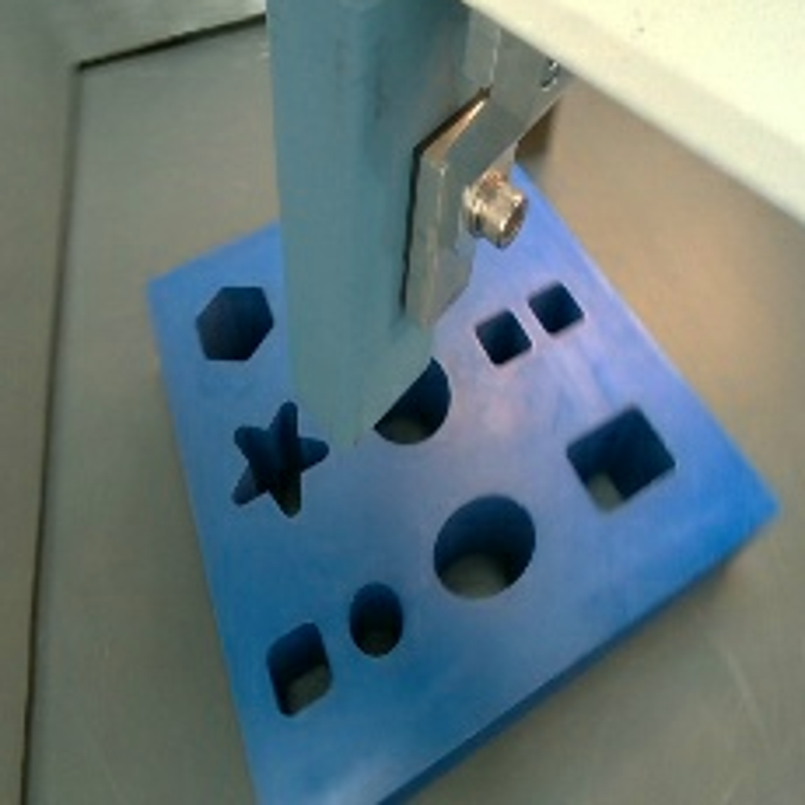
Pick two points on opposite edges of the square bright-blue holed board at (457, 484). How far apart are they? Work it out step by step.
True size: about 23.6 cm
Edges: (201, 541), (717, 427)
Size in pixels = sqrt((717 - 201)^2 + (541 - 427)^2) = 528 px
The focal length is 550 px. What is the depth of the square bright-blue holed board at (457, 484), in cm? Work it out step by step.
Depth = focal length * true size / size in pixels = 550 * 23.6 / 528 = 24.6 cm
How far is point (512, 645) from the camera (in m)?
0.211
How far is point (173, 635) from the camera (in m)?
0.271
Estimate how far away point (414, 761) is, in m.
0.195
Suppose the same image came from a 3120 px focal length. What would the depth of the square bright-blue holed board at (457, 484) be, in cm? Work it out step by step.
Depth = focal length * true size / size in pixels = 3120 * 23.6 / 528 = 139.5 cm
